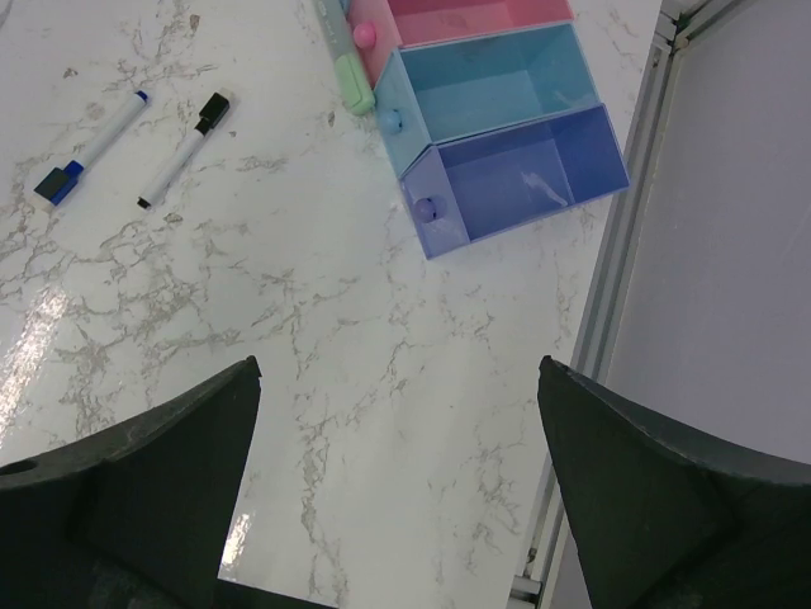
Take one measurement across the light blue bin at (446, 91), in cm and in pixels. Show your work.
Physical size ≈ 18.1 cm
Opposite edges: (378, 120), (579, 47)
Apparent size = sqrt((579 - 378)^2 + (120 - 47)^2) = 214 px
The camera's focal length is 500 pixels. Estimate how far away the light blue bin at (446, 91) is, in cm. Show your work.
Distance from the camera = focal length * physical size / apparent size = 500 * 18.1 / 214 = 42.3 cm
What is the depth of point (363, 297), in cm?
40.2
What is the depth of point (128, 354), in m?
0.35
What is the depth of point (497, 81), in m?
0.46
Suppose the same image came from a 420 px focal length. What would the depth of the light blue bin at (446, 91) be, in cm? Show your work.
Distance from the camera = focal length * physical size / apparent size = 420 * 18.1 / 214 = 35.5 cm
